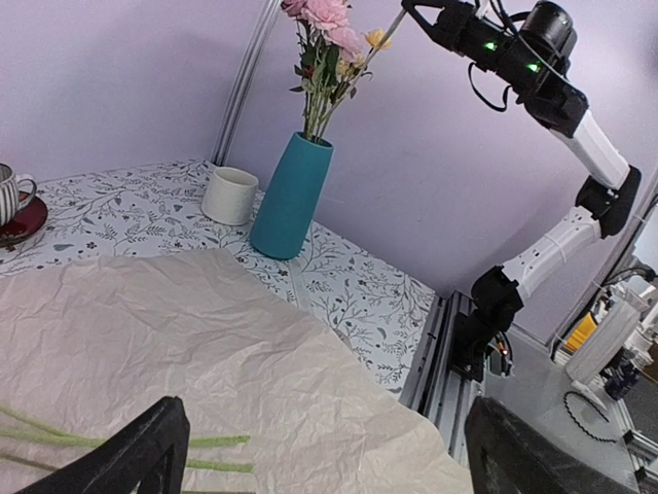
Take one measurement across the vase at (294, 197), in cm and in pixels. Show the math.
Real span ~ 8.6 cm
Endpoints: (268, 188), (316, 206)
Span in pixels = sqrt((316 - 268)**2 + (206 - 188)**2) = 51 px
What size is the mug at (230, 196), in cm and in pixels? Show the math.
Real span ~ 9.3 cm
Endpoints: (206, 188), (252, 203)
Span in pixels = sqrt((252 - 206)**2 + (203 - 188)**2) = 48 px
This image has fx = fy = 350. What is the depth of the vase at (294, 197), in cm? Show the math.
Distance from the camera = focal length * real span / span in pixels = 350 * 8.6 / 51 = 59.0 cm
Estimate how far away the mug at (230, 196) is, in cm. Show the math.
Distance from the camera = focal length * real span / span in pixels = 350 * 9.3 / 48 = 67.8 cm
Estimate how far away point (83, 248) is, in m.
0.423
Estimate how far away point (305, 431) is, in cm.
32.2
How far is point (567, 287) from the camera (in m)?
0.674
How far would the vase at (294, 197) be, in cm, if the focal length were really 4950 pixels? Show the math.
Distance from the camera = focal length * real span / span in pixels = 4950 * 8.6 / 51 = 834.7 cm
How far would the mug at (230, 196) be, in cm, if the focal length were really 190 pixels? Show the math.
Distance from the camera = focal length * real span / span in pixels = 190 * 9.3 / 48 = 36.8 cm
